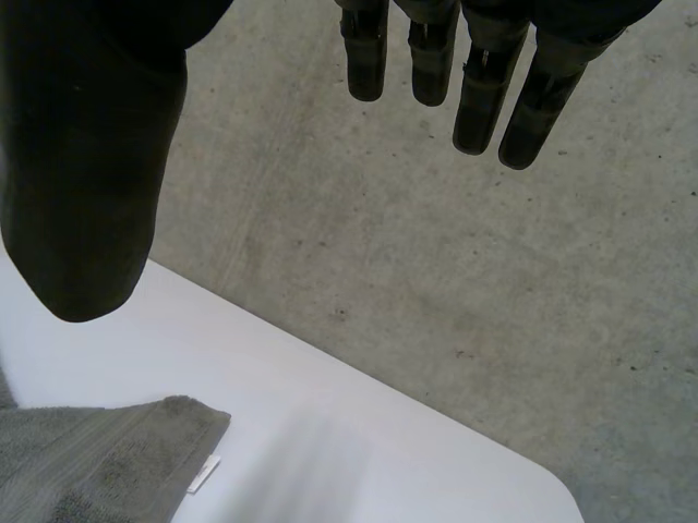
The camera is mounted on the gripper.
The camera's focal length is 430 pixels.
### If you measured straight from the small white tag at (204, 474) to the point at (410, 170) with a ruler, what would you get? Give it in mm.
Approx. 482 mm.

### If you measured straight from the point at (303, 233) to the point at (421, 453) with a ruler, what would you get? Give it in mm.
Approx. 373 mm.

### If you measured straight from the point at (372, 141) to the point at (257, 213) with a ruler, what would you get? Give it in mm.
Approx. 223 mm.

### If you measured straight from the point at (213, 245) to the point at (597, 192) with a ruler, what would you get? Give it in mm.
Approx. 605 mm.

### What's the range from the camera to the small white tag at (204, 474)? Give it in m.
Approx. 0.385 m.

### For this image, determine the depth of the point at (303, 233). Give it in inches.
Approx. 27.9 in.

